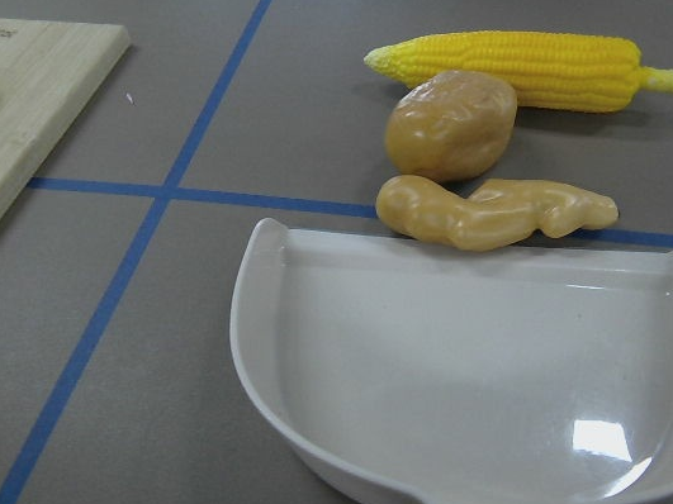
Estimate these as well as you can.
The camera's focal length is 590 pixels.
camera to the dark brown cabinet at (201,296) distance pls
I'd need a view that shows the dark brown cabinet, and this one doesn't.
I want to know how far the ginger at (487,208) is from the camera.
Approx. 0.314 metres.
